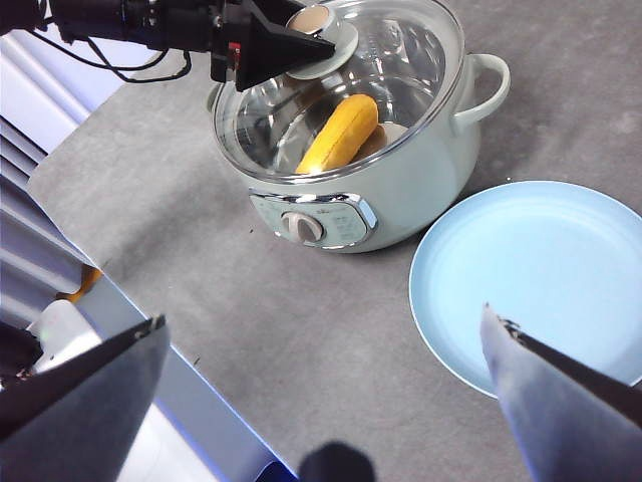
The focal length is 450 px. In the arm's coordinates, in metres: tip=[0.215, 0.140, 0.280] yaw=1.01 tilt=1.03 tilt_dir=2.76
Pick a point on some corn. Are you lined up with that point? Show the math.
Corn: pixel (353, 121)
Spot straight below the gripper: (431, 477)
Gap right in the image ≈ -0.026 m
Gap up in the image ≈ 0.306 m
Image right, in the arm's axes = (cos(yaw), sin(yaw)) = (cos(1.01), sin(1.01)) = (0.532, 0.847)
Image up, in the arm's axes = (-sin(yaw), cos(yaw)) = (-0.847, 0.532)
Move = gap right · image right + gap up · image up = -0.026 · (0.532, 0.847) + 0.306 · (-0.847, 0.532) = (-0.273, 0.141) m
Target = tip + move = (0.215, 0.140) + (-0.273, 0.141) = (-0.058, 0.281) m
Distance to move = √((-0.273)² + 0.141²) = 0.307 m
Lined up (within 0.02 m)? 0.307 ≥ 0.02, so no
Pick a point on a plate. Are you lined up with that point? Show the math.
Plate: pixel (547, 251)
Spot straight below the gripper: (431, 477)
Gap right in the image ≈ 0.125 m
Gap up in the image ≈ 0.169 m
Image right, in the arm's axes = (cos(yaw), sin(yaw)) = (cos(1.01), sin(1.01)) = (0.532, 0.847)
Image up, in the arm's axes = (-sin(yaw), cos(yaw)) = (-0.847, 0.532)
Move = gap right · image right + gap up · image up = 0.125 · (0.532, 0.847) + 0.169 · (-0.847, 0.532) = (-0.077, 0.196) m
Target = tip + move = (0.215, 0.140) + (-0.077, 0.196) = (0.138, 0.336) m
Distance to move = √((-0.077)² + 0.196²) = 0.211 m
Lined up (within 0.02 m)? 0.211 ≥ 0.02, so no
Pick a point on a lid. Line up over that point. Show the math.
Lid: pixel (406, 60)
Spot straight below the gripper: (431, 477)
Gap right in the image ≈ 0.034 m (measured parallel to the ground, though from here the point appears left of the landing spot)
Gap up in the image ≈ 0.365 m
Image right, in the arm's axes = (cos(yaw), sin(yaw)) = (cos(1.01), sin(1.01)) = (0.532, 0.847)
Image up, in the arm's axes = (-sin(yaw), cos(yaw)) = (-0.847, 0.532)
Move = gap right · image right + gap up · image up = 0.034 · (0.532, 0.847) + 0.365 · (-0.847, 0.532) = (-0.291, 0.223) m
Target = tip + move = (0.215, 0.140) + (-0.291, 0.223) = (-0.076, 0.363) m
Distance to move = √((-0.291)² + 0.223²) = 0.367 m
Already lined up (within 0.02 m)? 0.367 ≥ 0.02, so no
